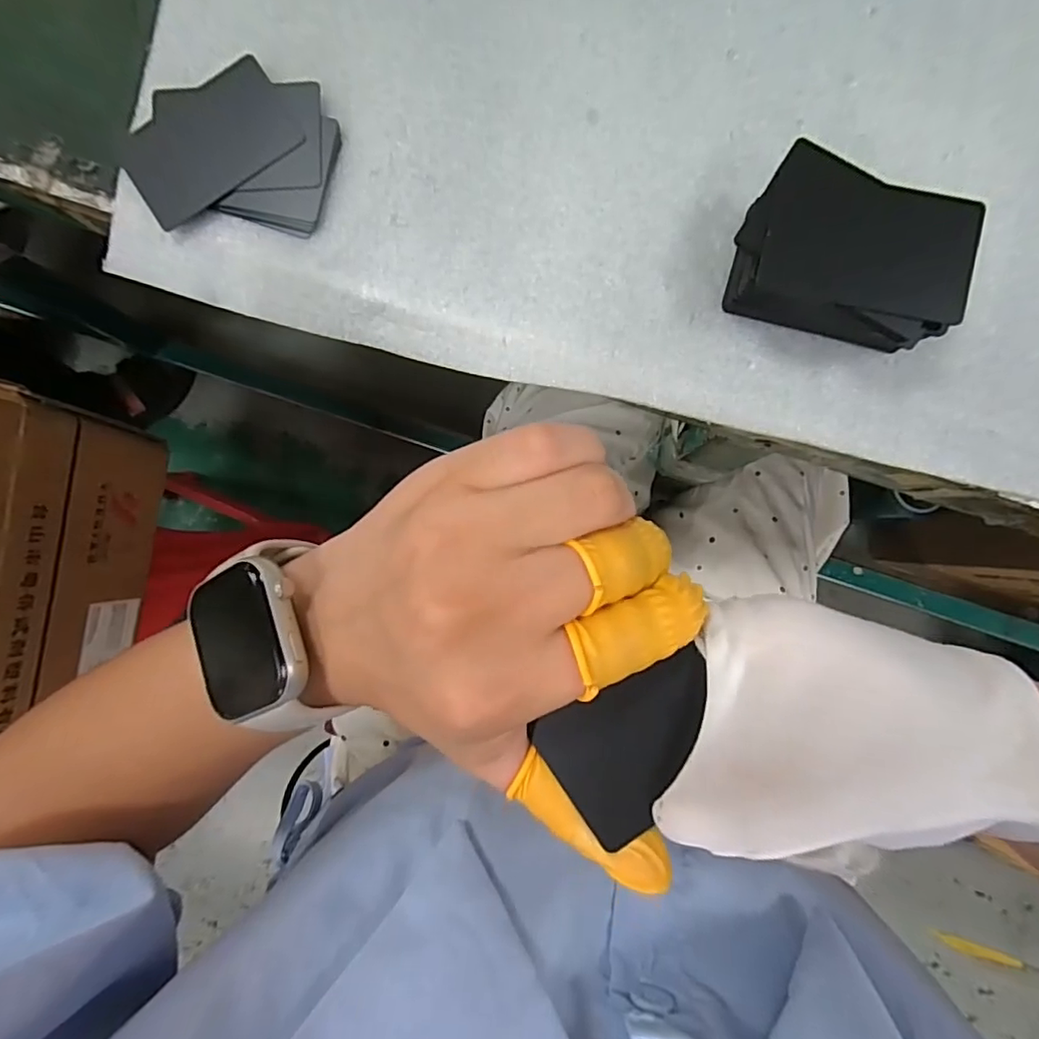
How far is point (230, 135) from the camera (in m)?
0.277
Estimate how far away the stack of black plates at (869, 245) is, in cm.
25.3
